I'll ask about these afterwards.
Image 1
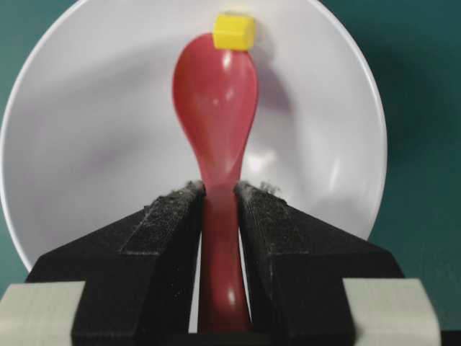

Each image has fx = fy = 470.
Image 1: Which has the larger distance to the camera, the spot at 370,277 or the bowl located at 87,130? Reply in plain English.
Out of the spot at 370,277 and the bowl located at 87,130, the one further from the camera is the bowl located at 87,130.
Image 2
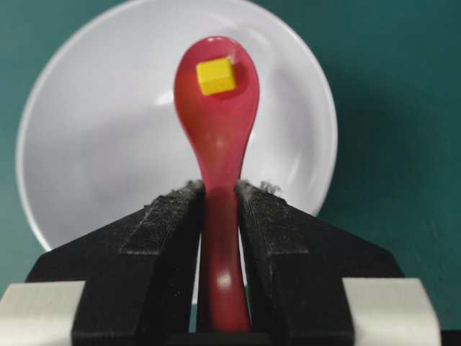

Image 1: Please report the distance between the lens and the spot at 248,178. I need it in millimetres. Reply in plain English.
The spot at 248,178 appears at a camera distance of 228 mm.
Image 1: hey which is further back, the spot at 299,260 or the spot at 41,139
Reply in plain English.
Of the spot at 299,260 and the spot at 41,139, the more remote from the camera is the spot at 41,139.
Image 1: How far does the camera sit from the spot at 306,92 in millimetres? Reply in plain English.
Looking through the camera, the spot at 306,92 is about 203 mm away.
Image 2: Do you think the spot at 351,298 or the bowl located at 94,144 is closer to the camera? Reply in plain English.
When the spot at 351,298 and the bowl located at 94,144 are compared by distance to the camera, the closer is the spot at 351,298.
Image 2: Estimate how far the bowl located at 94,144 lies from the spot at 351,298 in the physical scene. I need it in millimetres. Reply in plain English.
The distance from the spot at 351,298 to the bowl located at 94,144 is 209 mm.
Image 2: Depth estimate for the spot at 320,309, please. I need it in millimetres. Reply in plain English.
Seen from the camera, the spot at 320,309 lies at a depth of 77 mm.
